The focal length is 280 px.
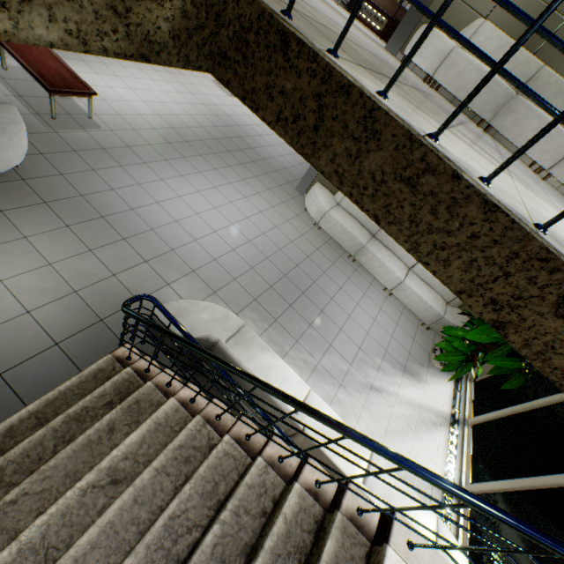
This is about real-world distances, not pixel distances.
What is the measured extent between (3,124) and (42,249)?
5.77ft

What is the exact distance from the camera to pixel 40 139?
4668mm

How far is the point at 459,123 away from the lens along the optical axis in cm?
265

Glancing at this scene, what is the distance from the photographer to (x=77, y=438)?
234 centimetres

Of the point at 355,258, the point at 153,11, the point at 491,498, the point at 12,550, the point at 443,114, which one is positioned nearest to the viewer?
the point at 153,11

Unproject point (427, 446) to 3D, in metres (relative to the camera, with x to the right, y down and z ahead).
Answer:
(2.46, 2.78, 4.77)

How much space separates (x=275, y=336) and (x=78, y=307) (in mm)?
2700

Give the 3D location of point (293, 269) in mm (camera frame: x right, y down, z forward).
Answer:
(227, -264, 5816)

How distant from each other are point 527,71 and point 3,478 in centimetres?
827

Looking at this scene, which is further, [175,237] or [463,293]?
[175,237]

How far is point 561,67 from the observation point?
4559mm

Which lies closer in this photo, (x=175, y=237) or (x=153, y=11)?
(x=153, y=11)

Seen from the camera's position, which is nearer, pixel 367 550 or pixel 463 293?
pixel 463 293

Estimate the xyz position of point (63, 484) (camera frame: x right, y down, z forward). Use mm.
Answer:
(-1665, 1544, 2152)

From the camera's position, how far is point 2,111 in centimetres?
384

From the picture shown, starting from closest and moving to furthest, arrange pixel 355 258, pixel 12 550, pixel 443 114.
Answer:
pixel 12 550, pixel 443 114, pixel 355 258

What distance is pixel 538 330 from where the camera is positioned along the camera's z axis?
0.97m

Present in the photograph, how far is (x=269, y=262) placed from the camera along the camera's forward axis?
559 centimetres

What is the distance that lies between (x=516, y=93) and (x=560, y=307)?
5903 millimetres

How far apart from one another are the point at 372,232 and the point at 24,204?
21.8 feet

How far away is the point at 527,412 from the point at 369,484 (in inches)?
141

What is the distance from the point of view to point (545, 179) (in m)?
4.62

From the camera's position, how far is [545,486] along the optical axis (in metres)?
3.79
